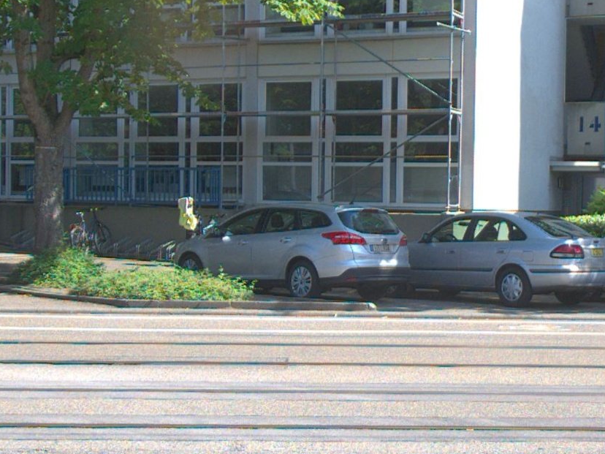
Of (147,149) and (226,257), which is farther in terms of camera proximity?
(147,149)

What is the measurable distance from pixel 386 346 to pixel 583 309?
6.33 metres

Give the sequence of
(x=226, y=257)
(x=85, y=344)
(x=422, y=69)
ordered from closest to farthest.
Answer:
(x=85, y=344)
(x=226, y=257)
(x=422, y=69)

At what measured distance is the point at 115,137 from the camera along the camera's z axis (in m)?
30.5

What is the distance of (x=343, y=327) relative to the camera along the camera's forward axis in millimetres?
14644

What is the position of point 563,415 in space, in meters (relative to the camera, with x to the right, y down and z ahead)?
(1.91, 1.32, 8.53)

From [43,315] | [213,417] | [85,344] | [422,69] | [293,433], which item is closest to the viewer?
[293,433]

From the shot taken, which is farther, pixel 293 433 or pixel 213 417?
pixel 213 417

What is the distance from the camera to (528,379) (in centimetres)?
1013

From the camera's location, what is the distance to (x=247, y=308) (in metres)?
16.7

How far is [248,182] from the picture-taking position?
28631 mm

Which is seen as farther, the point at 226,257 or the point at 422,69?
the point at 422,69

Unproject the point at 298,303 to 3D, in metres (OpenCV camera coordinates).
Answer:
(-0.05, 1.03, 16.67)

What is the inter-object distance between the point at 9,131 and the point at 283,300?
1668 cm

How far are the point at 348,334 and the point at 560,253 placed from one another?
5019 millimetres

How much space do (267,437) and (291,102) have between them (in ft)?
74.8

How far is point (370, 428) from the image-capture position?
8.05 m

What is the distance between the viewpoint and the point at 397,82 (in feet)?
88.2

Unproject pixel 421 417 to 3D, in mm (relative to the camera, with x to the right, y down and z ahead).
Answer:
(852, 1293, 8388)

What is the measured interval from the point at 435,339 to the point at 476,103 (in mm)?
13798

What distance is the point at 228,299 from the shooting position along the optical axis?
1689 centimetres

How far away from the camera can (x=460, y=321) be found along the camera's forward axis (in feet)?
51.1

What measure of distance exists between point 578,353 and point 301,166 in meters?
16.6
